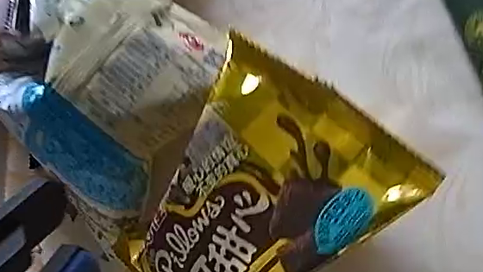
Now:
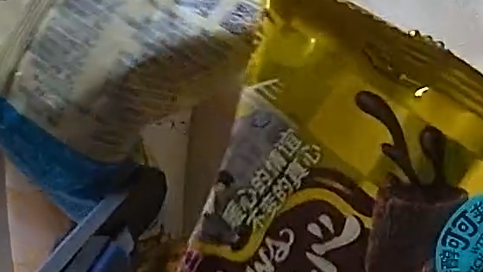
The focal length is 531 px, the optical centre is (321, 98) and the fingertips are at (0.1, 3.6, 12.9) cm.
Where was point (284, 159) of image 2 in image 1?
[224, 152]
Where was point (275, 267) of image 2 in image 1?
[210, 221]
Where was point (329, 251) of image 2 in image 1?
[246, 215]
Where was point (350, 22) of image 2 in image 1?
[277, 70]
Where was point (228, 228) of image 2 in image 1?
[184, 193]
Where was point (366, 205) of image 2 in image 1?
[274, 188]
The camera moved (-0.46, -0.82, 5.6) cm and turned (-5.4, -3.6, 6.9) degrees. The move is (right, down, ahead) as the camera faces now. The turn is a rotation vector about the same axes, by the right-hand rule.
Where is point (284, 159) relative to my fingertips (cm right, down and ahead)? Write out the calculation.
In image 1: (224, 152)
Lens distortion: small
Corrected for the turn = (224, 152) rotated by (5.4, 3.6, -6.9) degrees = (263, 111)
Parallax in y = 111 - 159 = -48 px
Pixels from centre = 111 - 98 = 13 px
Depth = (focal length * move down - pixels from centre * move ahead) / parallax = (531 * (-0.82) - 13 * 5.6) / (-48) = (-435.42 - 72.8) / (-48) = -508.22 / (-48) = 10.6 cm
Right of the camera = (x - centre x) * depth / focal length = (284 - 321) * 10.6 / 531 = -0.7 cm
Down from the camera = (y - centre y) * depth / focal length = (159 - 98) * 10.6 / 531 = 1.2 cm
From the fingertips = (right, down, depth) - fingertips = (-0.7, 1.2, 10.6) - (0.1, 3.6, 12.9) = (-0.8, -2.4, -2.3) cm
Would the fingertips close on that exact spot? no
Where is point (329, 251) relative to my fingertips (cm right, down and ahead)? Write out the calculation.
In image 1: (246, 215)
Lens distortion: small
Corrected for the turn = (246, 215) rotated by (5.4, 3.6, -6.9) degrees = (292, 169)
Parallax in y = 169 - 251 = -82 px
Pixels from centre = 169 - 98 = 71 px
Depth = (focal length * move down - pixels from centre * move ahead) / parallax = (531 * (-0.82) - 71 * 5.6) / (-82) = (-435.42 - 397.6) / (-82) = -833.02 / (-82) = 10.2 cm
Right of the camera = (x - centre x) * depth / focal length = (329 - 321) * 10.2 / 531 = 0.2 cm
Down from the camera = (y - centre y) * depth / focal length = (251 - 98) * 10.2 / 531 = 2.9 cm
From the fingertips = (right, down, depth) - fingertips = (0.2, 2.9, 10.2) - (0.1, 3.6, 12.9) = (0.1, -0.7, -2.7) cm
Would the fingertips close on that exact spot? maybe
